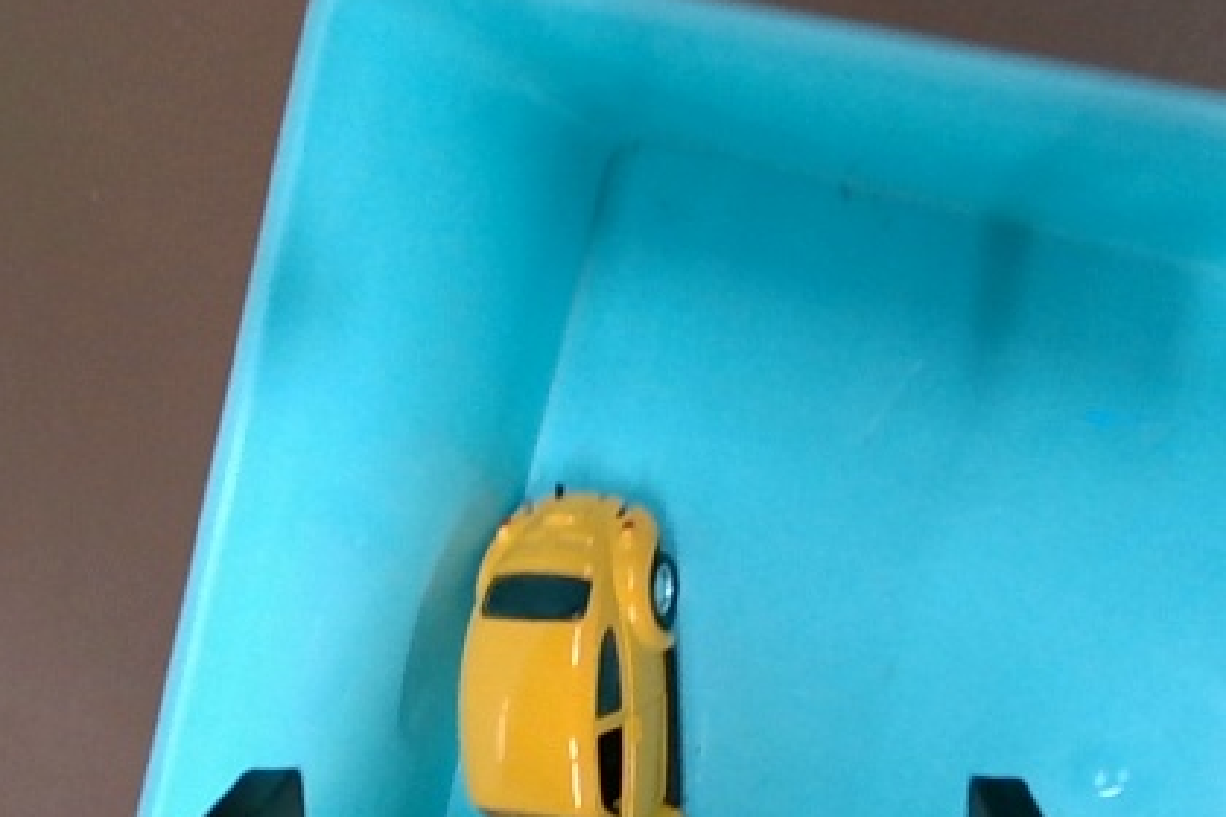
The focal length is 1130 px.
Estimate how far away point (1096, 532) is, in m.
0.24
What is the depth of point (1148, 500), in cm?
24.0
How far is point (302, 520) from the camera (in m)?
0.22
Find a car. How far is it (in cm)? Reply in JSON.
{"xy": [573, 707], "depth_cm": 24.9}
